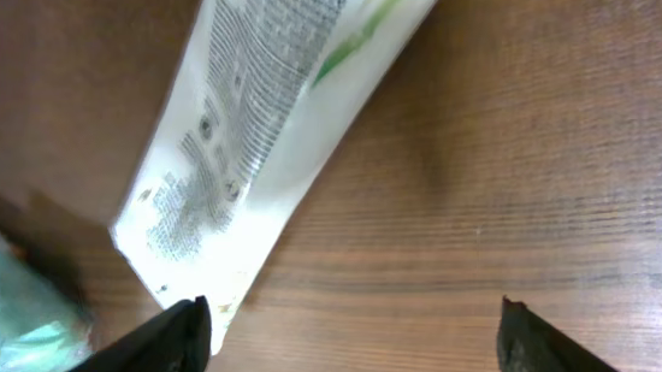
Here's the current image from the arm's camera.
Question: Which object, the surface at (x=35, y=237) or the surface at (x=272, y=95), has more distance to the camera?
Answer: the surface at (x=35, y=237)

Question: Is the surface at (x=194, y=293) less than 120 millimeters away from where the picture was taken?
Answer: no

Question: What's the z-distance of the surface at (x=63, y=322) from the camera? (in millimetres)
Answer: about 204 millimeters

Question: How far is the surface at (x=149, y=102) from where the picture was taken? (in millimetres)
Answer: about 163 millimeters

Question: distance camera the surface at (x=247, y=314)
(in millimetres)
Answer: about 185 millimeters

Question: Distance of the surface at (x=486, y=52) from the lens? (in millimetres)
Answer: about 107 millimeters

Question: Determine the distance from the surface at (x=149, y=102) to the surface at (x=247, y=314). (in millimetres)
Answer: about 104 millimeters

